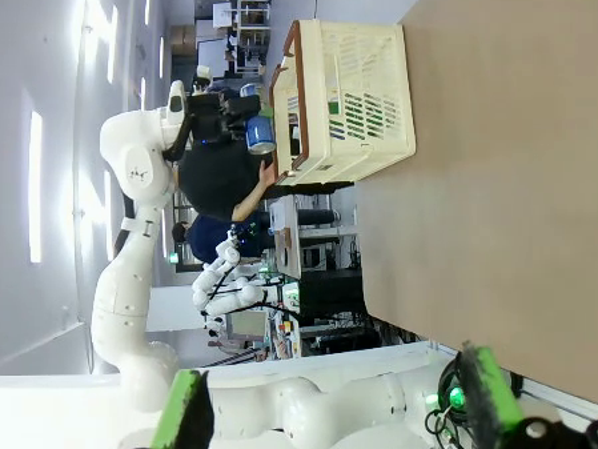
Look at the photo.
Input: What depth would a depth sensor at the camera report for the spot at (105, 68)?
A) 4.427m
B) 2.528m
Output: A)
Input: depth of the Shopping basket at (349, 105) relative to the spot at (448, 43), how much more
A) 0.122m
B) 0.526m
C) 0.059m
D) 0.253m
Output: A)
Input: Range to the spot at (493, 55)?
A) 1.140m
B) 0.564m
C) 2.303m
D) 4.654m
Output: B)
